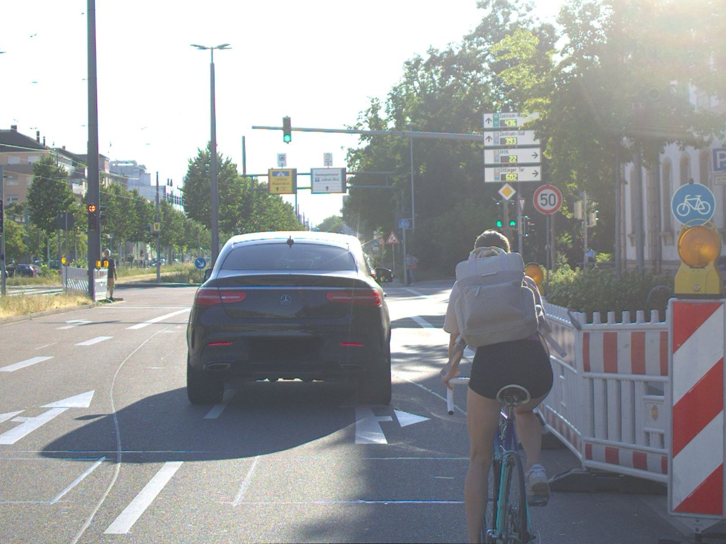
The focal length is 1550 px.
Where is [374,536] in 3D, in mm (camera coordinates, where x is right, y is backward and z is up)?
(63, -8442, -1427)

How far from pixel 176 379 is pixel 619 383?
400 inches

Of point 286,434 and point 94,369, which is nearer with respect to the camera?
point 286,434

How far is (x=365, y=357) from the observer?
14.3 m

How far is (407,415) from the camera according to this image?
48.3ft

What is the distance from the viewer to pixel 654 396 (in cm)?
911

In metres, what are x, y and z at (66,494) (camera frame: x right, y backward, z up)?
(-1.87, -9.82, -1.40)

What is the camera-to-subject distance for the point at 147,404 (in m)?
15.7

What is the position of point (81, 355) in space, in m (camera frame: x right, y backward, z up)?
(-4.24, -23.46, -1.25)

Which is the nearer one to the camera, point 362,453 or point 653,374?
point 653,374

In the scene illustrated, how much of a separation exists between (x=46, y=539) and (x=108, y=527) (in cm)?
41

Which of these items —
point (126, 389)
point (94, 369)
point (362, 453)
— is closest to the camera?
point (362, 453)

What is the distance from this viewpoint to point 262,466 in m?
11.3

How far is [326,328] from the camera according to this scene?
46.9ft

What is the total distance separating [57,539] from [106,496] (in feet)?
4.95

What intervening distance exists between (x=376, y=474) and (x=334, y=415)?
4.08 meters

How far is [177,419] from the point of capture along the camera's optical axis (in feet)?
47.0

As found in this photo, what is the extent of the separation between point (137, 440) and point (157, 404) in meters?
2.92

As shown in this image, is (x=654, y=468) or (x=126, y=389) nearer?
(x=654, y=468)

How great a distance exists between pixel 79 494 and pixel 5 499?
55cm

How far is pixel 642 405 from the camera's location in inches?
366

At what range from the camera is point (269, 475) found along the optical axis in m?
10.7

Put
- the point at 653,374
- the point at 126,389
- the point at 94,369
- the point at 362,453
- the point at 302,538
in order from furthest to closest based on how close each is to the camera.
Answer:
the point at 94,369 → the point at 126,389 → the point at 362,453 → the point at 653,374 → the point at 302,538
